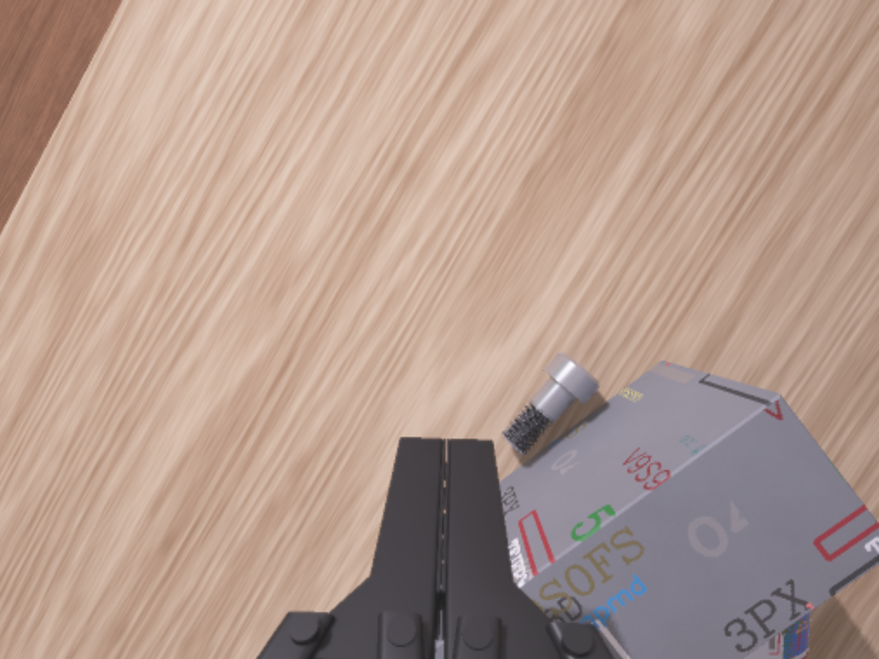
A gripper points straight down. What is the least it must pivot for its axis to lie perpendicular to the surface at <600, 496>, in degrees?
90
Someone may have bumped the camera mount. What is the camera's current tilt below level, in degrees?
87
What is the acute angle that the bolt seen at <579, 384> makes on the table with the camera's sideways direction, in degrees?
49
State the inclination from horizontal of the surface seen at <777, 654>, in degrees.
6
